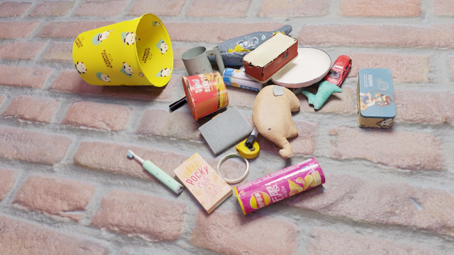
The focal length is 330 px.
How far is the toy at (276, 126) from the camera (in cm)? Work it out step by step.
Opposite edges: (287, 88), (282, 157)
Actual size: about 18.8 cm
Size in the image = sqrt((287 - 282)^2 + (157 - 88)^2) = 69 px
Depth = focal length * actual size / size in the image = 330 * 18.8 / 69 = 89.9 cm
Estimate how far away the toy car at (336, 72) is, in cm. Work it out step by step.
Opposite edges: (348, 56), (331, 83)
Actual size: about 9.4 cm
Size in the image = sqrt((348 - 331)^2 + (83 - 56)^2) = 32 px
Depth = focal length * actual size / size in the image = 330 * 9.4 / 32 = 96.9 cm
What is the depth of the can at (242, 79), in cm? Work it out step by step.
Opposite edges: (222, 75), (265, 83)
Actual size: about 13.7 cm
Size in the image = sqrt((265 - 222)^2 + (83 - 75)^2) = 44 px
Depth = focal length * actual size / size in the image = 330 * 13.7 / 44 = 102.8 cm
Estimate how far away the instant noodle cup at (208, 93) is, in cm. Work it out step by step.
Opposite edges: (183, 76), (195, 121)
Actual size: about 13.8 cm
Size in the image = sqrt((195 - 183)^2 + (121 - 76)^2) = 47 px
Depth = focal length * actual size / size in the image = 330 * 13.8 / 47 = 96.9 cm
